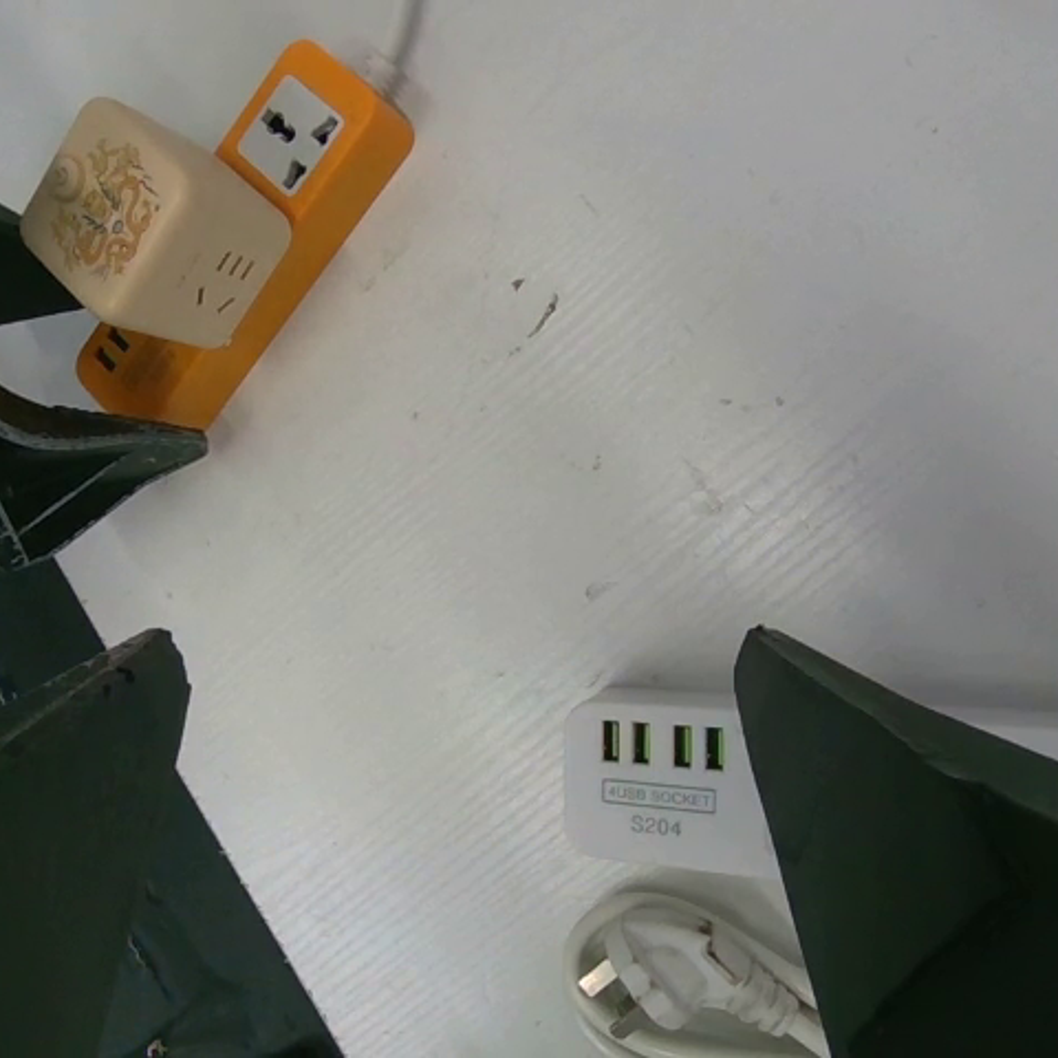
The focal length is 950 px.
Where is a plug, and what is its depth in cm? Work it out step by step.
Location: (155, 232)
Edges: (103, 319), (203, 147)
Size in pixels = sqrt((203 - 103)^2 + (319 - 147)^2) = 199 px
Real size: about 6.1 cm
Distance = focal length * real size / size in pixels = 950 * 6.1 / 199 = 29.1 cm
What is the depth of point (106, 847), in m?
0.118
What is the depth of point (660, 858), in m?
0.285
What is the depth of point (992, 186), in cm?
28.0
